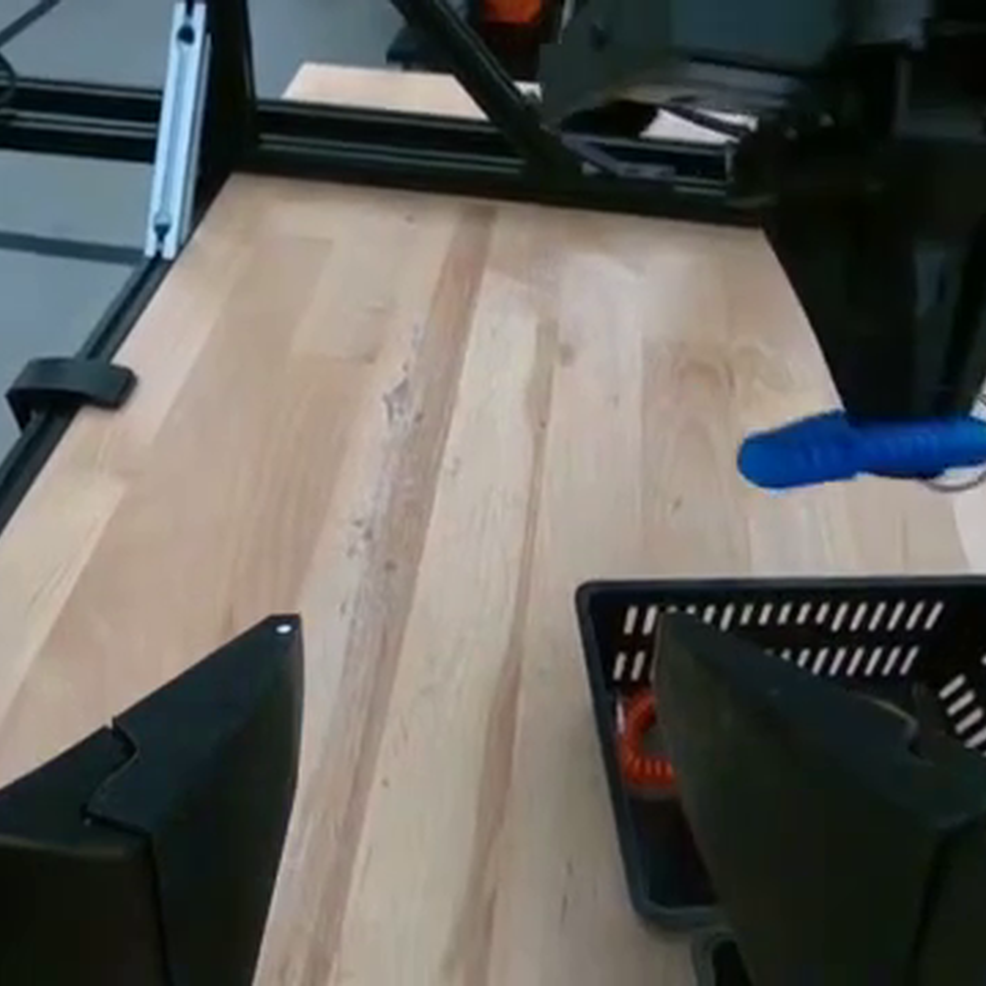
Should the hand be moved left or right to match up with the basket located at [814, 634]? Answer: Right, judging by the image.
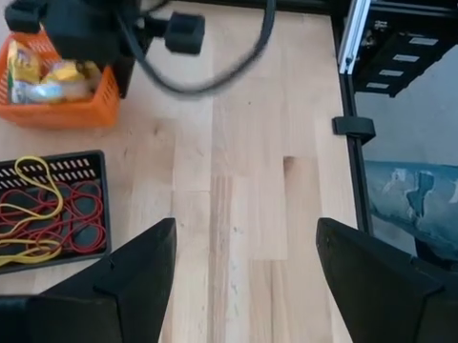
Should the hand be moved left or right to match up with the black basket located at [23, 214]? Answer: Left, judging by the image.
